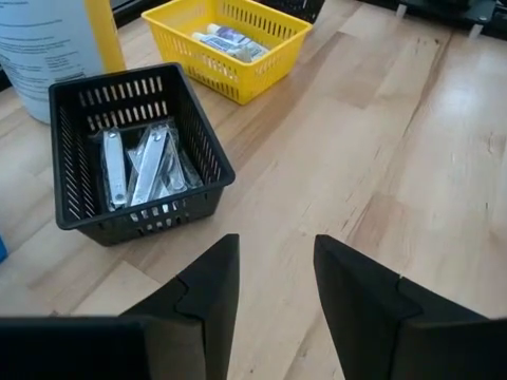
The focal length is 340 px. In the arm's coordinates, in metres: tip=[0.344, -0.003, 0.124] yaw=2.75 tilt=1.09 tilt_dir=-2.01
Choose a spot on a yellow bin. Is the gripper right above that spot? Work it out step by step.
Yellow bin: pixel (239, 79)
Where the gripper would land: (247, 369)
Gap right in the image ≈ -0.013 m
Gap up in the image ≈ 0.244 m
Image right, in the arm's axes = (cos(yaw), sin(yaw)) = (cos(2.75), sin(2.75)) = (-0.924, 0.382)
Image up, in the arm's axes = (-sin(yaw), cos(yaw)) = (-0.382, -0.924)
Move = gap right × image right + gap up × image up = -0.013 × (-0.924, 0.382) + 0.244 × (-0.382, -0.924) = (-0.081, -0.230) m
Target = tip + move = (0.344, -0.003) + (-0.081, -0.230) = (0.263, -0.233) m
Distance to move = √((-0.081)² + (-0.230)²) = 0.244 m
Lined up (within 0.02 m)? 0.244 ≥ 0.02, so no
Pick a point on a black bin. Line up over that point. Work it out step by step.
Black bin: pixel (133, 98)
Where the gripper would land: (247, 369)
Gap right in the image ≈ -0.109 m
Gap up in the image ≈ 0.217 m
Image right, in the arm's axes = (cos(yaw), sin(yaw)) = (cos(2.75), sin(2.75)) = (-0.924, 0.382)
Image up, in the arm's axes = (-sin(yaw), cos(yaw)) = (-0.382, -0.924)
Move = gap right × image right + gap up × image up = -0.109 × (-0.924, 0.382) + 0.217 × (-0.382, -0.924) = (0.018, -0.242) m
Target = tip + move = (0.344, -0.003) + (0.018, -0.242) = (0.362, -0.245) m
Distance to move = √(0.018² + (-0.242)²) = 0.243 m
Lined up already (within 0.02 m)? 0.243 ≥ 0.02, so no
